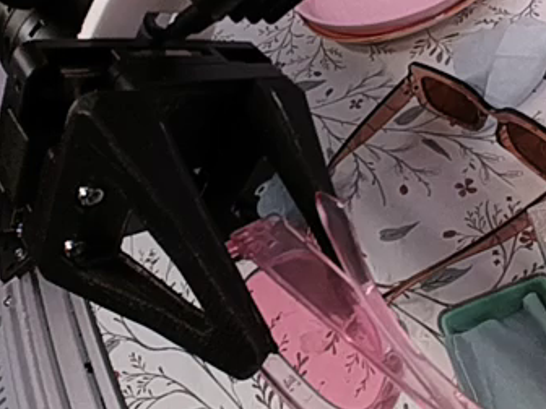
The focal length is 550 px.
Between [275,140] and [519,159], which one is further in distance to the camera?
[519,159]

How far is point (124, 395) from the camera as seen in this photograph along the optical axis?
1.173 feet

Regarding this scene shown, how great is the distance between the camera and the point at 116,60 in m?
0.155

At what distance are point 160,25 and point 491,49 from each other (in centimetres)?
31.6

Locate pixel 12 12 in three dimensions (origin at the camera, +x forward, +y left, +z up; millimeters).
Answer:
(193, 104, 73)

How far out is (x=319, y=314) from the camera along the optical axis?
5.92 inches

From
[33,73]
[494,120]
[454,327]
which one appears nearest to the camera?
[33,73]

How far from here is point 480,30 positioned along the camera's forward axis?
1.381ft

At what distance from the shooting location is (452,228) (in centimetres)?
32.6

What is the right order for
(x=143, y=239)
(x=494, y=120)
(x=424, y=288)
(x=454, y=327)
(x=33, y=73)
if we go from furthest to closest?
(x=143, y=239), (x=494, y=120), (x=424, y=288), (x=454, y=327), (x=33, y=73)

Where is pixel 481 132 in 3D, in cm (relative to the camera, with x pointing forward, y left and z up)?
(35.9, -14.3, 4.9)

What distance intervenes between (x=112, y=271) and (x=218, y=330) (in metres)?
0.041

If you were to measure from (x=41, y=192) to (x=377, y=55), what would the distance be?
0.363 metres

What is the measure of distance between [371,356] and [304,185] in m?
0.059

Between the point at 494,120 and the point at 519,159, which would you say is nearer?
the point at 519,159

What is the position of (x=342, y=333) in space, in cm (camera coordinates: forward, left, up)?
(14.8, -1.8, -3.5)

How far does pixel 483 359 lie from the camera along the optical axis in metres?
0.263

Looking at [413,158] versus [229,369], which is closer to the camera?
[229,369]

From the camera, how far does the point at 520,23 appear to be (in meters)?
0.400

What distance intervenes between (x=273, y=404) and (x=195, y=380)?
0.194ft

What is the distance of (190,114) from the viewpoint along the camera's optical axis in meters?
0.176

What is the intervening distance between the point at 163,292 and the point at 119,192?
3.1 cm

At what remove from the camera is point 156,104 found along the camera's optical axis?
0.512 ft
